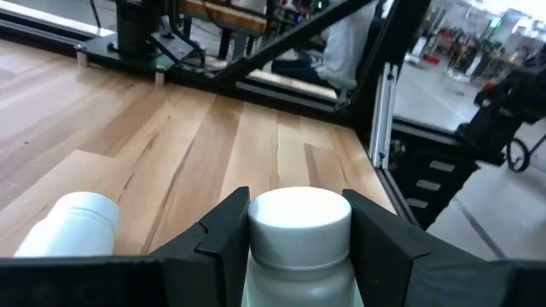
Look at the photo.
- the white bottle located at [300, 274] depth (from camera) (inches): 3
